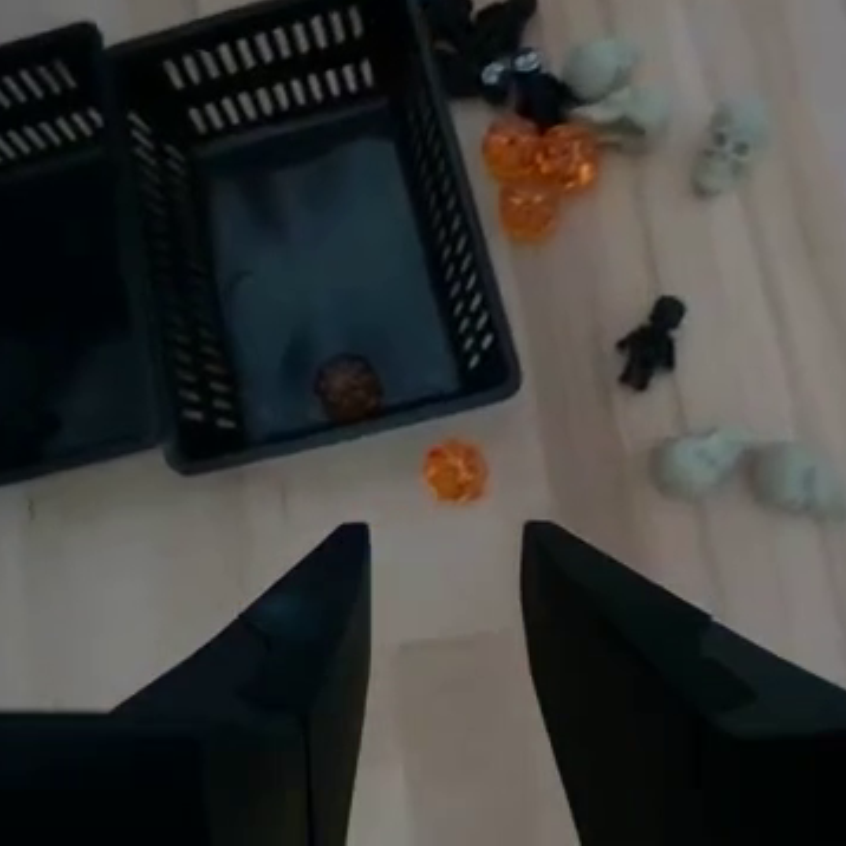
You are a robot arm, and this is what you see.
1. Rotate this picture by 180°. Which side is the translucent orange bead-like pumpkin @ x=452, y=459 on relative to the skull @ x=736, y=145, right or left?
right
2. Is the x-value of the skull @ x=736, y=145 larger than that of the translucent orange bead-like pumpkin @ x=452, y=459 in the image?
yes
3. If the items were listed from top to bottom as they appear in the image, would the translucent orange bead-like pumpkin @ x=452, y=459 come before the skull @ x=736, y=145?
no
